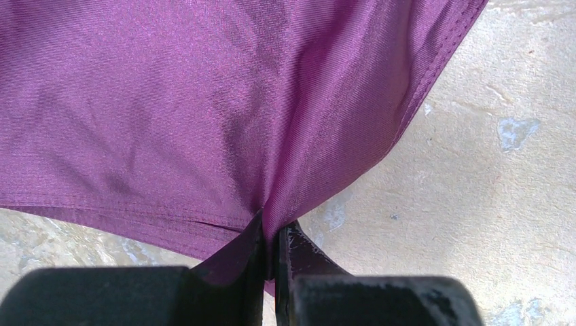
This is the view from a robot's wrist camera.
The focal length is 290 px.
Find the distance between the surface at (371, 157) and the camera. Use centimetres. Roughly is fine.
About 14 centimetres.
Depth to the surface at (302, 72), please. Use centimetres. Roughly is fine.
That's 13 centimetres.
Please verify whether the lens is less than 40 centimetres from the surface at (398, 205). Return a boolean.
True
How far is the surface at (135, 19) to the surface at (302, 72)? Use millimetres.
It's about 75 millimetres.
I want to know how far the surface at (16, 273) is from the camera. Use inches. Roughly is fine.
It's about 7 inches away.
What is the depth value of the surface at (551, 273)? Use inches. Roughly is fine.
The camera is 6 inches from the surface at (551, 273).
